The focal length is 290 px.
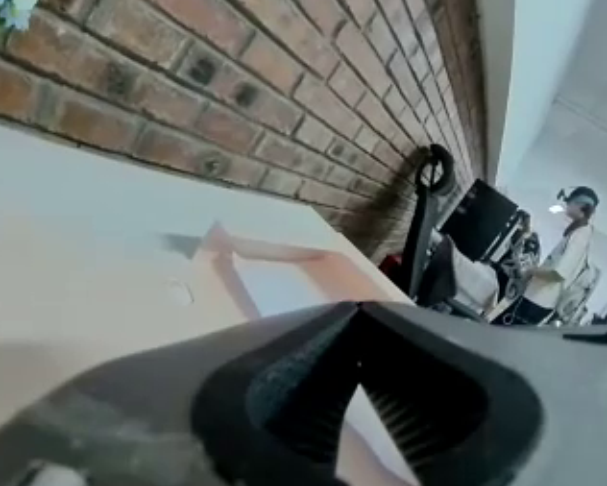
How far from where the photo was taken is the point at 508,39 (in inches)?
20.53

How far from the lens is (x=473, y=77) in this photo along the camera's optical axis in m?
0.811

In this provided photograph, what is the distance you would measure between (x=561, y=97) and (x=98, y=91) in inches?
159.67

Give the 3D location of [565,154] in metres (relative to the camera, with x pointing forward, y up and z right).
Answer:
(2.662, 0.889, 3.267)

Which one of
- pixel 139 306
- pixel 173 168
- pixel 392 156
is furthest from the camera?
pixel 392 156

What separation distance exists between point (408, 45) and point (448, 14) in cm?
16.6

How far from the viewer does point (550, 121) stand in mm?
2610

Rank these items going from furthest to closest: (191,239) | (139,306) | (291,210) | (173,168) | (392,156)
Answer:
(392,156) → (291,210) → (173,168) → (191,239) → (139,306)

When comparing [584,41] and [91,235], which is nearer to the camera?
[91,235]

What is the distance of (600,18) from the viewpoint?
1086mm

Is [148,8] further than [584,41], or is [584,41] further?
[584,41]

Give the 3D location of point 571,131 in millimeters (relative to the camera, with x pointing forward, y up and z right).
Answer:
(2503, 1150, 3295)

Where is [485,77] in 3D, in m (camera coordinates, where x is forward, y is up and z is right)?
(0.838, 0.592, 0.686)

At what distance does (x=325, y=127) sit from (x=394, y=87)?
21.8 cm

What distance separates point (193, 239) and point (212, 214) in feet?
0.244

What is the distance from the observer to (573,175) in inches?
106.18

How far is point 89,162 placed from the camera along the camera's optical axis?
0.962ft

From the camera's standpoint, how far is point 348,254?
409 millimetres

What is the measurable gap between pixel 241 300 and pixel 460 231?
175.9 centimetres

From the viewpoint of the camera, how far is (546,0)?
1.543ft

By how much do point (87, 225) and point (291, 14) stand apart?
352 mm

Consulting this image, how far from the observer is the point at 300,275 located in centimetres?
40.4

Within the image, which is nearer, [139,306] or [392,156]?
[139,306]
